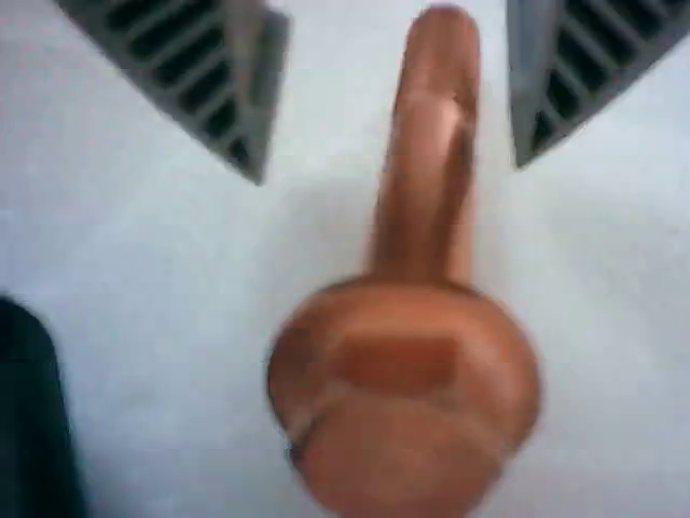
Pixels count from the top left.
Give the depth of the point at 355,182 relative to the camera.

122 mm.

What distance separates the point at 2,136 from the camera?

118 mm.

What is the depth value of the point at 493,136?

111 mm.

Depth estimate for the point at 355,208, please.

128 mm.

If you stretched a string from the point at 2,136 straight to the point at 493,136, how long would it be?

117 mm.

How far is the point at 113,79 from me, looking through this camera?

107 mm.

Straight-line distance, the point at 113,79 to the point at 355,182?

59 mm.

